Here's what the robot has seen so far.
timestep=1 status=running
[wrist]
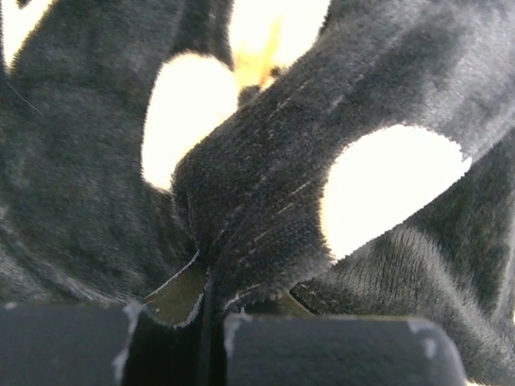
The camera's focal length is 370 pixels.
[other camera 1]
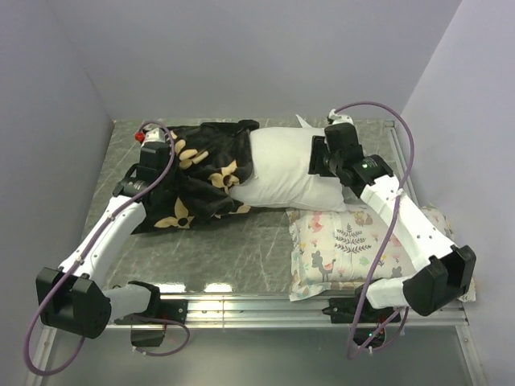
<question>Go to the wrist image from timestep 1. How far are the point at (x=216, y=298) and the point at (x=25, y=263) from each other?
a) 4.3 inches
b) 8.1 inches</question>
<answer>a)</answer>
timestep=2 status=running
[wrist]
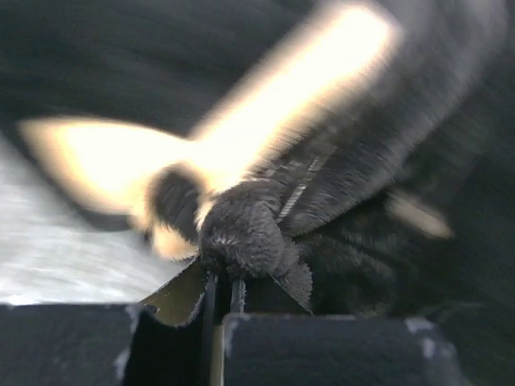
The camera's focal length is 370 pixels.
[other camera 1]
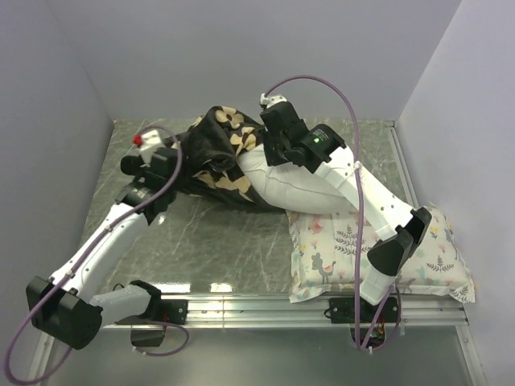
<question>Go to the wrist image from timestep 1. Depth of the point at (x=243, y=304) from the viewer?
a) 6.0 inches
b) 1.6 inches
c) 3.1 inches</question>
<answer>c)</answer>
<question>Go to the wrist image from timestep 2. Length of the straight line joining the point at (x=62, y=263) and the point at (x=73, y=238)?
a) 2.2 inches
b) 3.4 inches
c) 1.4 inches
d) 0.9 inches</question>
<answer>d)</answer>
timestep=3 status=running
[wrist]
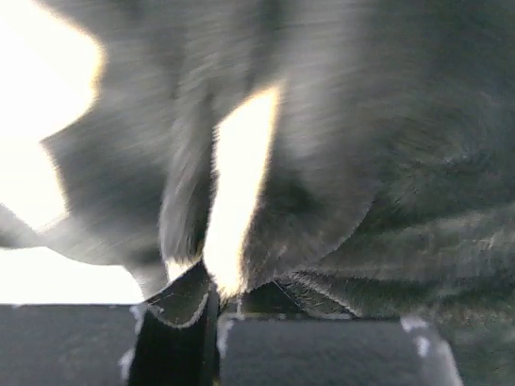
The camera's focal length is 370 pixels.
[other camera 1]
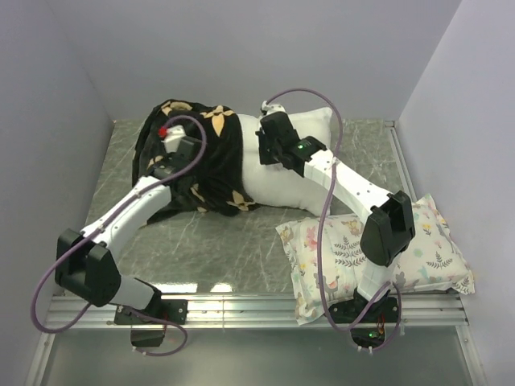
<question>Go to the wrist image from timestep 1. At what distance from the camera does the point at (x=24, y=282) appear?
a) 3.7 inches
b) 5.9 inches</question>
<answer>b)</answer>
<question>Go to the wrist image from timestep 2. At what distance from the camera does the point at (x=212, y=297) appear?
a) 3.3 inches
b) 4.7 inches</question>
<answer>a)</answer>
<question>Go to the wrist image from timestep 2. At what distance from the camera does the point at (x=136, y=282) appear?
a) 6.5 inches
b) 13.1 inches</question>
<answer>b)</answer>
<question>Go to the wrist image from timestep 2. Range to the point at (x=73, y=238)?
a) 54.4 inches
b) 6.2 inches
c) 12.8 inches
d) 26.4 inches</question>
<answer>c)</answer>
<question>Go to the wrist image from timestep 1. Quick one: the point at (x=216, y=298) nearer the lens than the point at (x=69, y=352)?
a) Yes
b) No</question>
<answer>b)</answer>
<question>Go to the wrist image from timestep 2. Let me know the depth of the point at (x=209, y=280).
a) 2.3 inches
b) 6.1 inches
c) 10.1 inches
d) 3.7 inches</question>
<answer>d)</answer>
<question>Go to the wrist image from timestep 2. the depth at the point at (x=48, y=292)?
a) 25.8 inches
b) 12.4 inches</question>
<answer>b)</answer>
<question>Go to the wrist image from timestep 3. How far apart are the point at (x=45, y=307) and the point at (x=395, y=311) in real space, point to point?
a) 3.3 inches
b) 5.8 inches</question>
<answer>b)</answer>
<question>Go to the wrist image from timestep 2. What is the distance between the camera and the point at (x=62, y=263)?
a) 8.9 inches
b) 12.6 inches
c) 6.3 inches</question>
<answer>b)</answer>
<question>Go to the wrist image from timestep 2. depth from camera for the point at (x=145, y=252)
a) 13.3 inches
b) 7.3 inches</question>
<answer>a)</answer>
